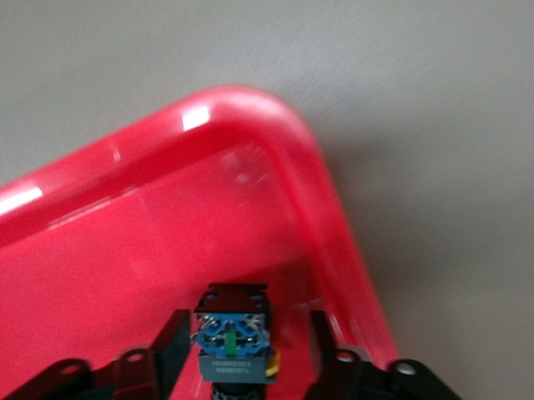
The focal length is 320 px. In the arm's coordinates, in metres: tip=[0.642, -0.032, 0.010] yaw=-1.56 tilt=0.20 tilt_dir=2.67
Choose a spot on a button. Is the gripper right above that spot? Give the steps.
Button: pixel (232, 333)
Spot straight below the gripper: (249, 325)
Error right in the image ≈ -0.005 m
Error up in the image ≈ 0.007 m, ignoring height (the point only appears below the landing spot because of the viewpoint)
Image right, in the arm's axes = (cos(yaw), sin(yaw)) = (cos(-1.56), sin(-1.56)) = (0.011, -1.000)
Image up, in the arm's axes = (-sin(yaw), cos(yaw)) = (1.000, 0.011)
Move = error right × image right + error up × image up = -0.005 × (0.011, -1.000) + 0.007 × (1.000, 0.011) = (0.007, 0.005) m
Goal = tip + move = (0.642, -0.032) + (0.007, 0.005) = (0.649, -0.027) m
Length of the move = √(0.007² + 0.005²) = 0.009 m
Lined up (within 0.02 m)? 0.009 < 0.02, so yes
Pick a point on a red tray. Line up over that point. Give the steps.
Red tray: pixel (125, 251)
Spot straight below the gripper: (249, 325)
Error right in the image ≈ -0.070 m
Error up in the image ≈ 0.034 m
Image right, in the arm's axes = (cos(yaw), sin(yaw)) = (cos(-1.56), sin(-1.56)) = (0.011, -1.000)
Image up, in the arm's axes = (-sin(yaw), cos(yaw)) = (1.000, 0.011)
Move = error right × image right + error up × image up = -0.070 × (0.011, -1.000) + 0.034 × (1.000, 0.011) = (0.033, 0.070) m
Goal = tip + move = (0.642, -0.032) + (0.033, 0.070) = (0.675, 0.038) m
Length of the move = √(0.033² + 0.070²) = 0.077 m
Lined up already (within 0.02 m)? 0.077 ≥ 0.02, so no
